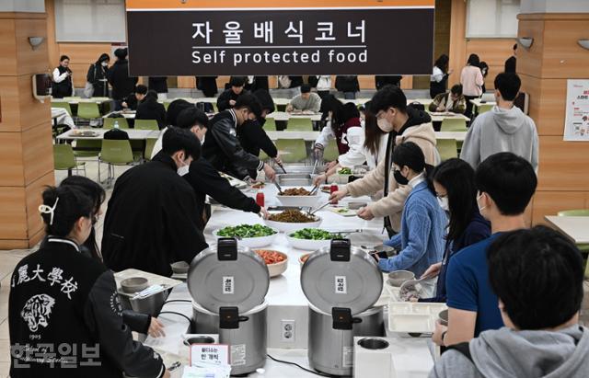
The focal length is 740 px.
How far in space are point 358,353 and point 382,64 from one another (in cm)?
143

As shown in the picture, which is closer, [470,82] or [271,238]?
[271,238]

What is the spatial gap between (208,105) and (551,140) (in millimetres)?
6527

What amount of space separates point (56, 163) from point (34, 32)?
6.71 ft

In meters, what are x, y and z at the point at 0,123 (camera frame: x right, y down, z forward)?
(-2.72, -0.60, 6.82)

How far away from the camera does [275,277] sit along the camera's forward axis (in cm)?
366

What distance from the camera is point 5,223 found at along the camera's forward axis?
7004 mm

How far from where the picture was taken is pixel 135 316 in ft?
9.42

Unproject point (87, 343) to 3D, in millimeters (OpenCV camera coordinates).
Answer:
(-661, 495, 2359)

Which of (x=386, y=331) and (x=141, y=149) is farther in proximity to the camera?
(x=141, y=149)

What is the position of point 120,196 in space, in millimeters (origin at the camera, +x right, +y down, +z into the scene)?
(-861, 36, 3641)

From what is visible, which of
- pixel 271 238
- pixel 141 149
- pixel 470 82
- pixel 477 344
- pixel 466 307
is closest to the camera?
pixel 477 344

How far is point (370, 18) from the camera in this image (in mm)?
3451

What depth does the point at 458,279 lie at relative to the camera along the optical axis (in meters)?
2.19

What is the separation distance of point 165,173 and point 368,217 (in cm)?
135

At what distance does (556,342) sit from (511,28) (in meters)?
15.6

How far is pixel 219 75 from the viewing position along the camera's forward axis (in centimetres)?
351

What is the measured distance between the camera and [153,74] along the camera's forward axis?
11.7 feet

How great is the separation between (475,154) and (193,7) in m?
2.61

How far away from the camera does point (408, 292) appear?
125 inches

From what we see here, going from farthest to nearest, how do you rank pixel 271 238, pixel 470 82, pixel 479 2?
pixel 479 2 → pixel 470 82 → pixel 271 238

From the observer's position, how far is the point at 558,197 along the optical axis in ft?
22.4

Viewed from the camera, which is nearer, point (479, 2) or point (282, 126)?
point (282, 126)
